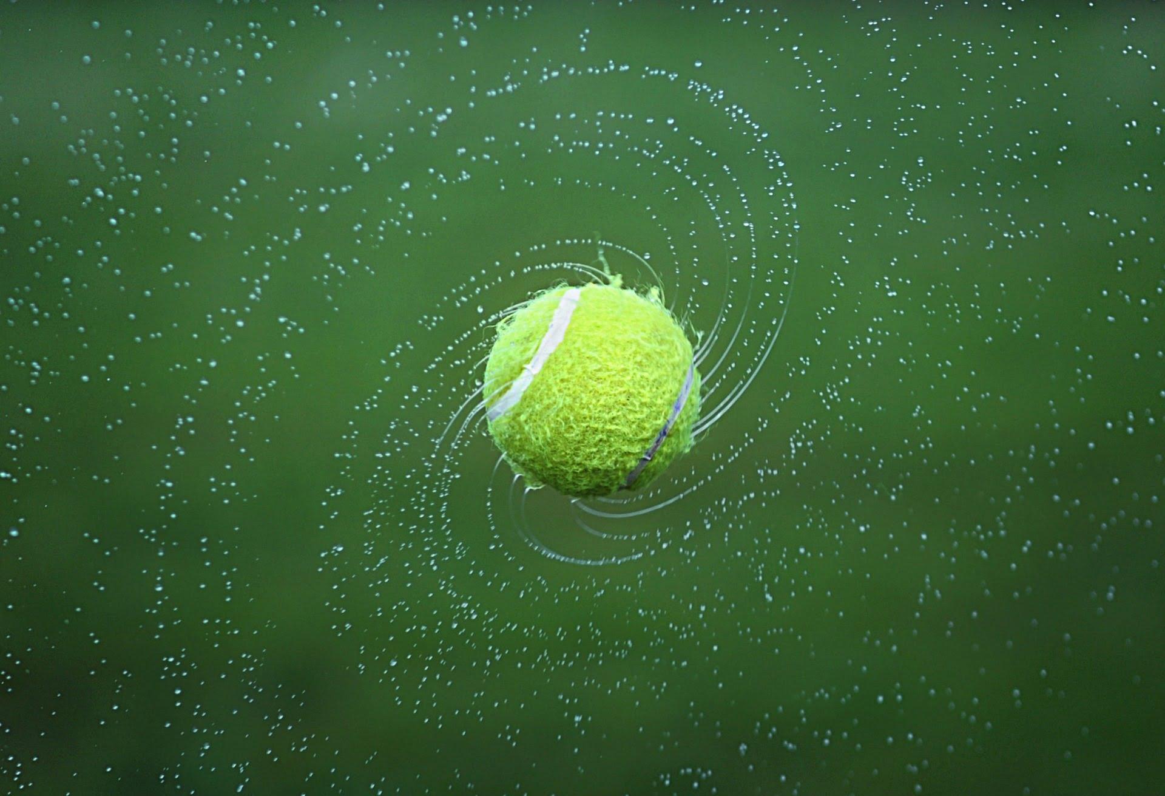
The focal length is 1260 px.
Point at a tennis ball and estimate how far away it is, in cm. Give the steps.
Position in the image: (592, 390)
Opposite edges: (487, 410), (695, 368)
Apparent span = sqrt((695 - 487)^2 + (410 - 368)^2) = 212 px
Real span: about 6.6 cm
Depth = focal length * real span / apparent span = 1260 * 6.6 / 212 = 39.2 cm
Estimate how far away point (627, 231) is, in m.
0.46
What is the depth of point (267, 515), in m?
0.46
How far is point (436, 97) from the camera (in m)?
0.44
